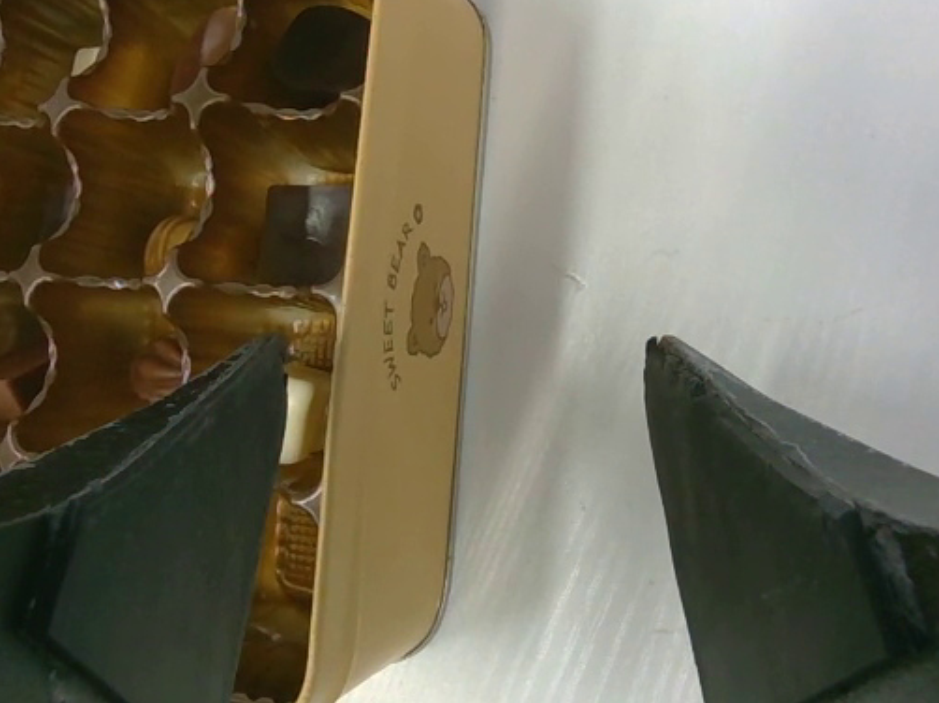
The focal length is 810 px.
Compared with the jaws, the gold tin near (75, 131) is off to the left.
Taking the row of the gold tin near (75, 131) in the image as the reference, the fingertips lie below it.
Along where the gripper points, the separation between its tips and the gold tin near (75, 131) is 0.075 m.
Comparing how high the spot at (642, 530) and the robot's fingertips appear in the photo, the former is lower.
